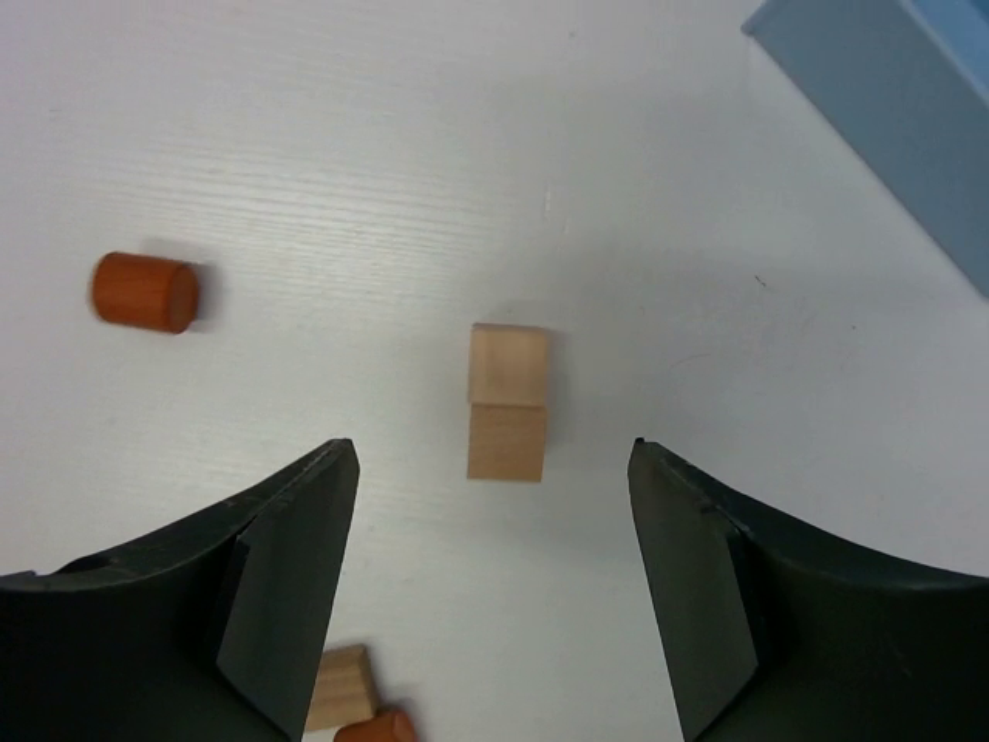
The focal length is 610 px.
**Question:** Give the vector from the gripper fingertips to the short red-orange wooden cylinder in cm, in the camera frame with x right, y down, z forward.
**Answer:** (-13.0, -5.0, 7.9)

